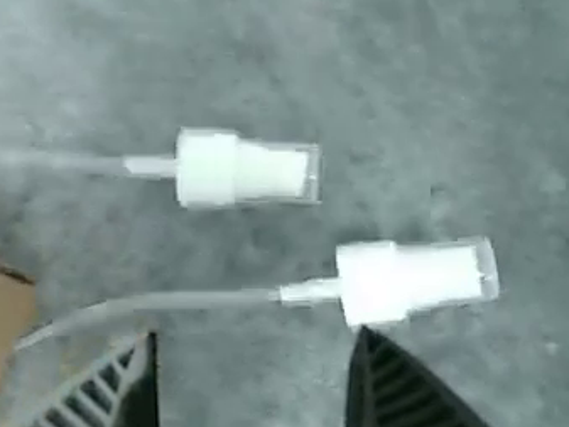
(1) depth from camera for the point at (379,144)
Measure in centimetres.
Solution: 23.4
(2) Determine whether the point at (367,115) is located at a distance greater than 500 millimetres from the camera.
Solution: no
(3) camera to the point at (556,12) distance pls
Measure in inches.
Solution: 9.3
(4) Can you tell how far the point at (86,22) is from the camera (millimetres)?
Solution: 239
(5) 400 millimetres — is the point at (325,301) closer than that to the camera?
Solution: yes
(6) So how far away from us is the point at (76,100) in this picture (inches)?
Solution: 9.3
